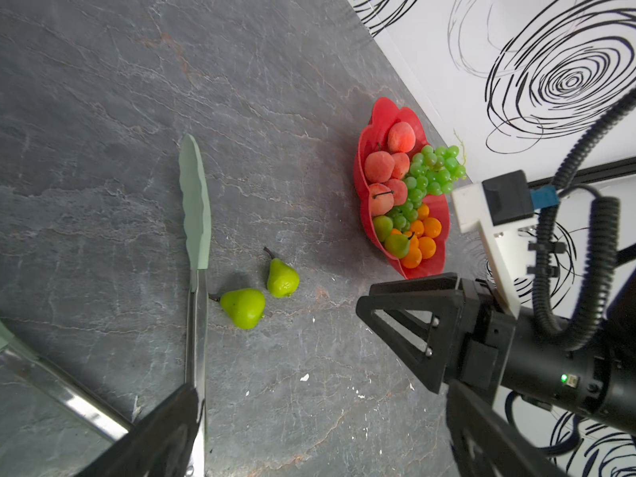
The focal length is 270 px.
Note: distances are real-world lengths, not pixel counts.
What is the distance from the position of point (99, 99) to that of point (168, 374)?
18.4cm

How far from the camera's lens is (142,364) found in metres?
0.181

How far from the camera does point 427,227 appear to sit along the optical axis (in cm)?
42.9

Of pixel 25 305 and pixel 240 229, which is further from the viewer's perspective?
pixel 240 229

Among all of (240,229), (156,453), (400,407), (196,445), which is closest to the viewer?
(156,453)

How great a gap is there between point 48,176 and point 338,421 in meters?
0.319

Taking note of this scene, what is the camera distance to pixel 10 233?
149mm

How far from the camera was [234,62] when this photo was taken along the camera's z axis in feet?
0.870

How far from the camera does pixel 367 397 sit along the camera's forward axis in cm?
33.3

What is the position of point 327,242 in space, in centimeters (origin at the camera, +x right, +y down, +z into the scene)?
(1.1, 0.5, 32.1)

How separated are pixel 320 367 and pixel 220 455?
0.115 metres

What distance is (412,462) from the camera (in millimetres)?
379

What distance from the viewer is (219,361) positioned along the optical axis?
21.6 centimetres

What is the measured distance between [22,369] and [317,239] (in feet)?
0.775

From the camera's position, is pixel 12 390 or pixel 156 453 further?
pixel 12 390

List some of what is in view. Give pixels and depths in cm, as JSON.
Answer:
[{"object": "peaches", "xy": [378, 166], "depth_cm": 36.4}, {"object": "tangerines", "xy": [425, 247], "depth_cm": 40.9}]

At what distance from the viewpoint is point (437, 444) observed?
0.435 meters

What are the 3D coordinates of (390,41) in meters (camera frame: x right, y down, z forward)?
(0.140, -0.354, 0.513)
